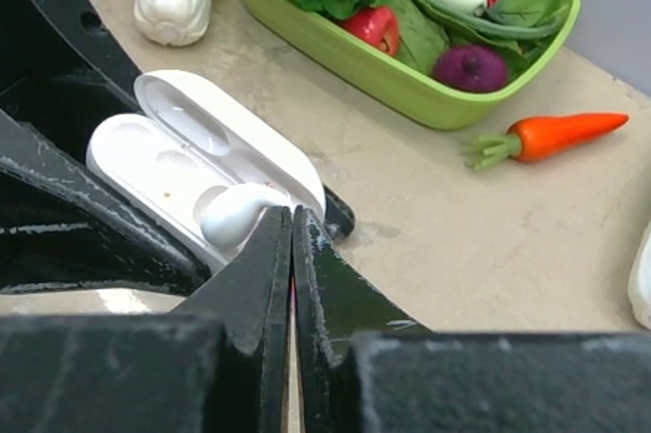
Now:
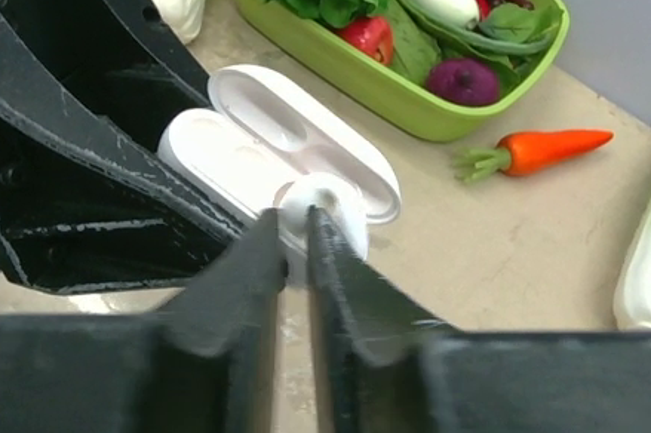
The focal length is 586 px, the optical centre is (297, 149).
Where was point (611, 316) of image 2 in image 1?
[626, 301]
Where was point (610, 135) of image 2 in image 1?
[625, 118]
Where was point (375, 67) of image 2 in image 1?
[380, 57]
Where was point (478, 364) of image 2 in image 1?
on the gripper
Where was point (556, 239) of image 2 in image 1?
[570, 224]
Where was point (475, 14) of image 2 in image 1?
[482, 0]
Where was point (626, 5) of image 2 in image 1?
out of view
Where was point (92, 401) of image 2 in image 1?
on the gripper
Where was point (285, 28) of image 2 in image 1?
[290, 23]
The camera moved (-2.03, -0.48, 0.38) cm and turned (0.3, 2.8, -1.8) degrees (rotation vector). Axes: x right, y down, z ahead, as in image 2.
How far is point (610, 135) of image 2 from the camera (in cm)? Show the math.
Same point in image 1: (625, 118)
Lens distortion: small
Without the rotation = (625, 118) rotated by (-0.3, -2.8, 1.8) degrees = (589, 131)
Shift in x = 589 - 610 = -21 px
Pixels from centre = 589 - 297 = 292 px
Depth = (focal length * move right - pixels from centre * move ahead) / shift = (586 * (-2.03) - 292 * 0.38) / (-21) = (-1189.58 - 110.96) / (-21) = -1300.54 / (-21) = 61.9 cm
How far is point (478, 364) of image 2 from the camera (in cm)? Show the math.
Same point in image 1: it moves with the camera, so can't triangulate
Depth: about 3.7 cm
